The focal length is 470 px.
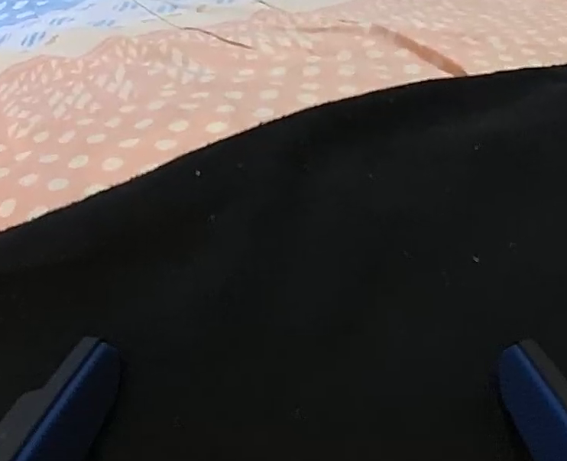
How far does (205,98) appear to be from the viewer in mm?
230

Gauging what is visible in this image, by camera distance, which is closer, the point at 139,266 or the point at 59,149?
the point at 139,266

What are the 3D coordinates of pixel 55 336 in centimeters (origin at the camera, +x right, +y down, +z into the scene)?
(-6.0, 2.8, 11.0)

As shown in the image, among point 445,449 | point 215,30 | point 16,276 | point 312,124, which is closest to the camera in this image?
point 445,449

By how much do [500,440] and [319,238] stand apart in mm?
75

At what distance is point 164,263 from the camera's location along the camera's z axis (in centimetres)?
12.7

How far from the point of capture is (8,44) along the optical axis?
1.233ft

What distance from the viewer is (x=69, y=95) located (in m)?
0.26

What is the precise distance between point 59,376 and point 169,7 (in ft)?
1.43

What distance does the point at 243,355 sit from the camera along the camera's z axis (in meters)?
0.11

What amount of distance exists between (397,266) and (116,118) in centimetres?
16.3

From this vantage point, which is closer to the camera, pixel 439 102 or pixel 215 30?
pixel 439 102

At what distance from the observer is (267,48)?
0.975 ft

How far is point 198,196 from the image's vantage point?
0.14 m

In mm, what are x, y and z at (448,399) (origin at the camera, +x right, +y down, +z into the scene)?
(38, 40, 101)

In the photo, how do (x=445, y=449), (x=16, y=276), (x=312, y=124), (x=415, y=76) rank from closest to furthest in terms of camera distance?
(x=445, y=449) → (x=16, y=276) → (x=312, y=124) → (x=415, y=76)

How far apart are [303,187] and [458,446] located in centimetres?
9.0

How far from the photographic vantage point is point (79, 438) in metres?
0.09

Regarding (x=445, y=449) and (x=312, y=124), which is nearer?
(x=445, y=449)

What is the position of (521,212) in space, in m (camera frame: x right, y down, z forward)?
(0.080, -0.005, 0.143)

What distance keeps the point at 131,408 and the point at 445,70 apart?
236mm

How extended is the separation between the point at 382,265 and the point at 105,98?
0.20m

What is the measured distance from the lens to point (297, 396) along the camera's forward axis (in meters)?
0.10
